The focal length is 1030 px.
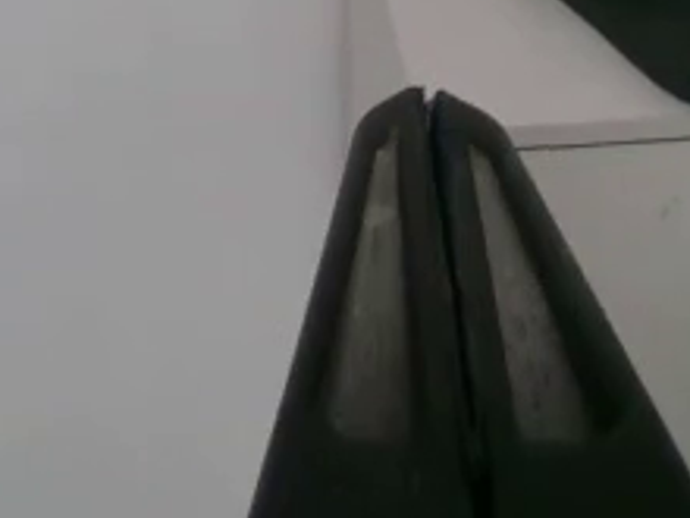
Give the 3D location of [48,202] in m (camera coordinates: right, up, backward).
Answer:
(-0.174, 0.034, -0.603)

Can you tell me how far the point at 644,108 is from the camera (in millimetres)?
310

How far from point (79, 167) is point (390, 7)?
288mm

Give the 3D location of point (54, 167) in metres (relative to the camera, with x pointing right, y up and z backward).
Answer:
(-0.167, 0.053, -0.588)

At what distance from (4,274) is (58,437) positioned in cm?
15.0

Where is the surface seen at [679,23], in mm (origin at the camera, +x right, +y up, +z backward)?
(111, 78, -334)

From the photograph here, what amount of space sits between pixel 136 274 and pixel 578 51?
0.38 meters

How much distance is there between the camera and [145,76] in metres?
0.56

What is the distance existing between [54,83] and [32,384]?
0.762 feet

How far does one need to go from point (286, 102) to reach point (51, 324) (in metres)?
0.22

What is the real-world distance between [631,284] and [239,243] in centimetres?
33.2

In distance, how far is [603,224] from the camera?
13.02 inches

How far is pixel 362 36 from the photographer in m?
0.46

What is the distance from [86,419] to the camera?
0.72 m

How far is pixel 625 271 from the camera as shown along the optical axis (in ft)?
1.14

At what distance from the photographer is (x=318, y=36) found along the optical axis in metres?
0.56

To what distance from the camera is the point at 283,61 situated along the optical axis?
56.2 centimetres

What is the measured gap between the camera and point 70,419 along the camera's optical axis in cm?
72.0
